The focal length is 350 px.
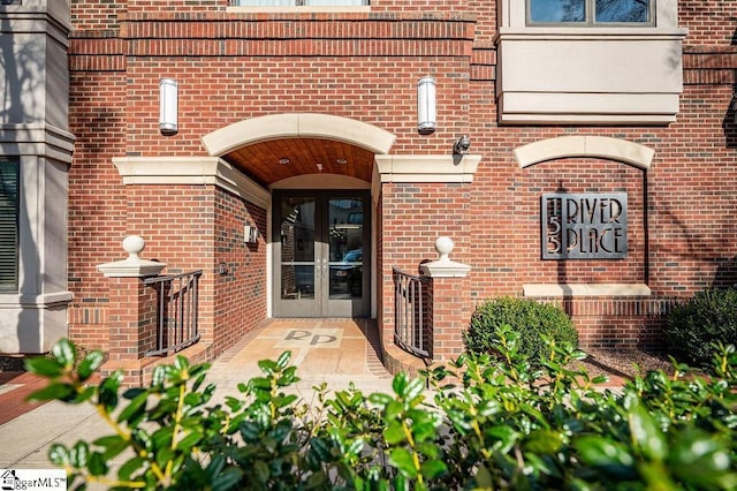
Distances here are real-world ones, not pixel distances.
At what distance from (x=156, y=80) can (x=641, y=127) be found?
6589mm

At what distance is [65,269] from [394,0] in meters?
5.58

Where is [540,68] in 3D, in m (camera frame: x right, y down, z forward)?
(2.32, -2.38, 4.78)

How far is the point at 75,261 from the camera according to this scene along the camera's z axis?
4801 mm

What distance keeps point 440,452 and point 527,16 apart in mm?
5629

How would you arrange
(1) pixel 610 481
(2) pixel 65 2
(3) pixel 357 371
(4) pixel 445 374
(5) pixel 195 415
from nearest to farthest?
(1) pixel 610 481 < (5) pixel 195 415 < (4) pixel 445 374 < (3) pixel 357 371 < (2) pixel 65 2

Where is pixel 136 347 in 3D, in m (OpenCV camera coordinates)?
(-2.38, 1.05, 3.64)

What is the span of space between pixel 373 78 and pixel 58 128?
4127 millimetres

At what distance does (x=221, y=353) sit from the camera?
4.66 meters

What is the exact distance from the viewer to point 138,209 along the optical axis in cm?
444

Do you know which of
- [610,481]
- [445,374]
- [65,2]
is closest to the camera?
[610,481]

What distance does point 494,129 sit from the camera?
5.03 m

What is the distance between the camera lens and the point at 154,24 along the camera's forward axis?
441cm

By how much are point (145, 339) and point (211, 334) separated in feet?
2.56

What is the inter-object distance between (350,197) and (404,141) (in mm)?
2891

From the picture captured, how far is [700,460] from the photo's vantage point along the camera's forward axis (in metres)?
0.57

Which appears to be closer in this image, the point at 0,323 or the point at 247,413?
the point at 247,413

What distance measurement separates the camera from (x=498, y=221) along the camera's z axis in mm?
5043

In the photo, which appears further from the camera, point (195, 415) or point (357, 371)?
point (357, 371)

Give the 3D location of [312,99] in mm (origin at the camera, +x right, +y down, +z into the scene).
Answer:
(-715, -1865, 4535)

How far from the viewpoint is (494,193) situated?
5.04m

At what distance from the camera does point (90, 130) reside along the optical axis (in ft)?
15.8
